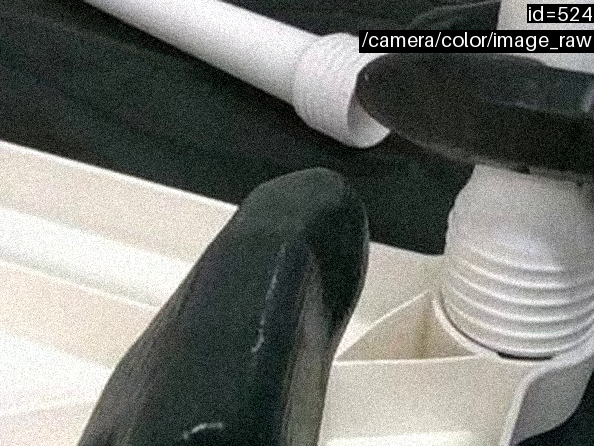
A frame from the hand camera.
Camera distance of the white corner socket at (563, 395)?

0.221 m

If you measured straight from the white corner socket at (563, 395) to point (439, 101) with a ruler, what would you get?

0.103 m

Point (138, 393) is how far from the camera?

0.065 m

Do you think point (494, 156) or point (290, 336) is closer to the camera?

Point (290, 336)

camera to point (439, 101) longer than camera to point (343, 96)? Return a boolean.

False

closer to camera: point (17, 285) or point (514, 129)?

Point (514, 129)

